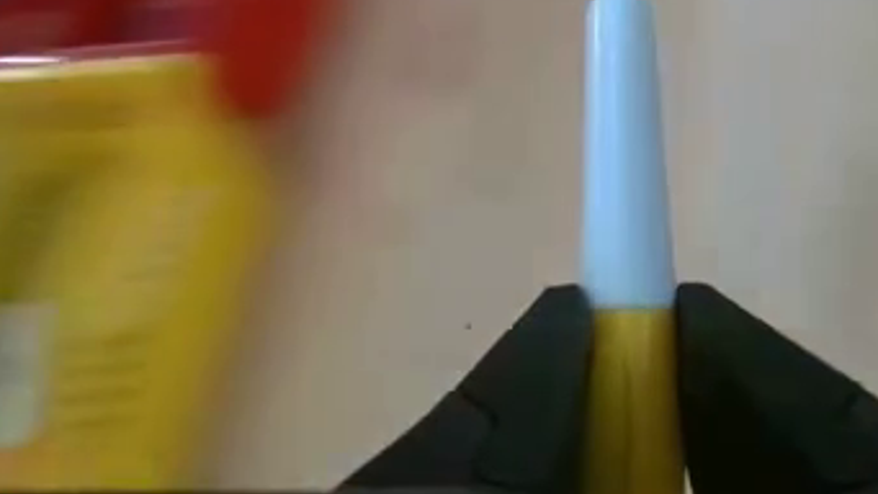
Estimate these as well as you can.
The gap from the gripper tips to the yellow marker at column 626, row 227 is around 1.5 cm.
